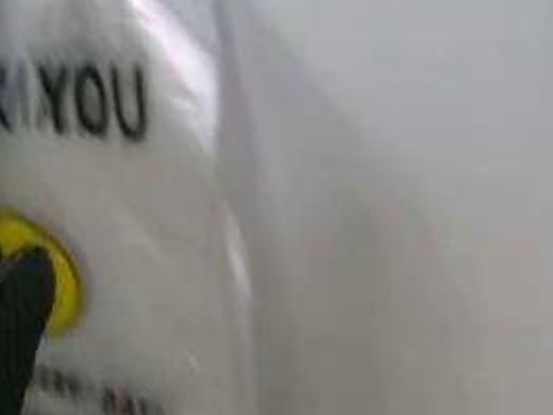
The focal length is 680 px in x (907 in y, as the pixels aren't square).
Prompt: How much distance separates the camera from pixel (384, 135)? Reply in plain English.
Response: The camera's distance to pixel (384, 135) comes out to 16.0 inches.

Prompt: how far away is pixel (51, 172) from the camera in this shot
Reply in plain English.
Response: In this image, the depth of pixel (51, 172) is roughly 15.4 inches.

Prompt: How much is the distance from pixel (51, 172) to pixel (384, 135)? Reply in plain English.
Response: Between pixel (51, 172) and pixel (384, 135), the distance is 7.7 inches.

